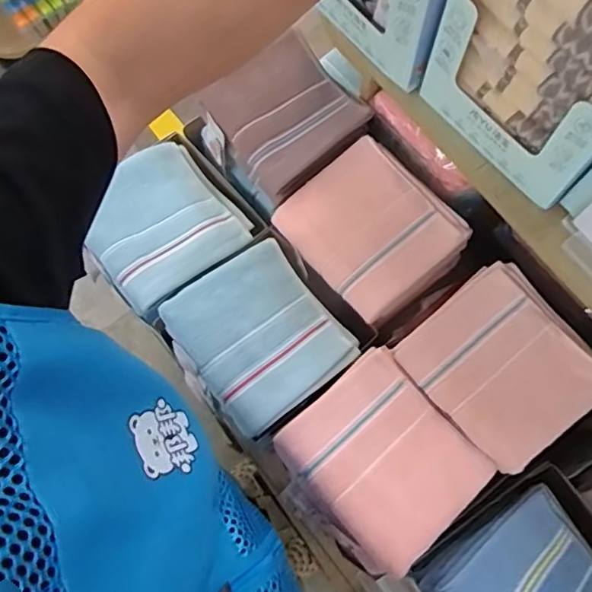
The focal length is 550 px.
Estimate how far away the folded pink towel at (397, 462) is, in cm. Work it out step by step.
Edge pixels: (319, 397), (444, 532)
Real span ~ 19.6 cm
Apparent span = sqrt((444 - 319)**2 + (532 - 397)**2) = 184 px
Distance = focal length * real span / apparent span = 550 * 19.6 / 184 = 58.6 cm
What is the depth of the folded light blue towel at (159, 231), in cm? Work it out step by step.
Edge pixels: (100, 269), (210, 181)
Real span ~ 18.2 cm
Apparent span = sqrt((210 - 100)**2 + (269 - 181)**2) = 141 px
Distance = focal length * real span / apparent span = 550 * 18.2 / 141 = 71.0 cm
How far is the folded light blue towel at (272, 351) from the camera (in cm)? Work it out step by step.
Edge pixels: (206, 274), (306, 400)
Real span ~ 18.5 cm
Apparent span = sqrt((306 - 206)**2 + (400 - 274)**2) = 161 px
Distance = focal length * real span / apparent span = 550 * 18.5 / 161 = 63.2 cm
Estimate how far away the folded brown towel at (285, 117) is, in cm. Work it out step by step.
Edge pixels: (237, 161), (333, 80)
Real span ~ 16.3 cm
Apparent span = sqrt((333 - 237)**2 + (161 - 80)**2) = 126 px
Distance = focal length * real span / apparent span = 550 * 16.3 / 126 = 71.2 cm
